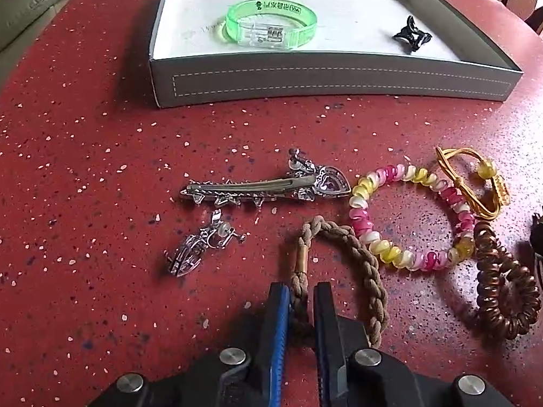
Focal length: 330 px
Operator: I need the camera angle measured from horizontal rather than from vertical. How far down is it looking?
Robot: ~56°.
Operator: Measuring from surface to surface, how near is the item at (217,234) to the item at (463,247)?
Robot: ~1.9 inches.
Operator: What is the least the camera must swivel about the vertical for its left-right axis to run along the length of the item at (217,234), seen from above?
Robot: ~34°.
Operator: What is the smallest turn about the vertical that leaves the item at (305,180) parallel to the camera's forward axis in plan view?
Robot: ~76°.
